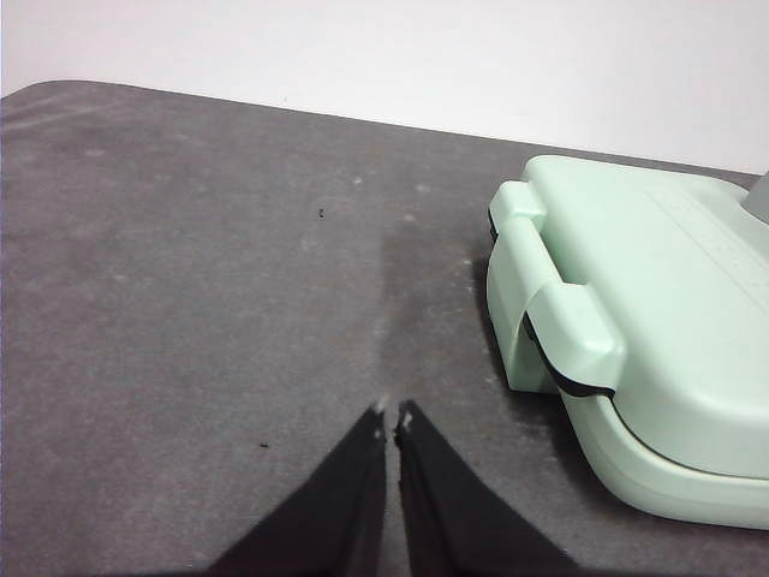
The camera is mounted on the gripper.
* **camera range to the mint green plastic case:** 0.241 m.
